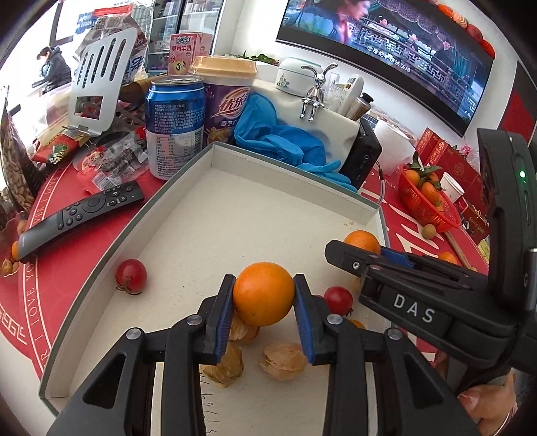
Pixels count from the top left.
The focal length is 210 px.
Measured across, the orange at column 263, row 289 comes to 3 centimetres.
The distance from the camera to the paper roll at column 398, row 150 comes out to 34 centimetres.
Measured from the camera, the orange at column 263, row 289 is 10 centimetres away.
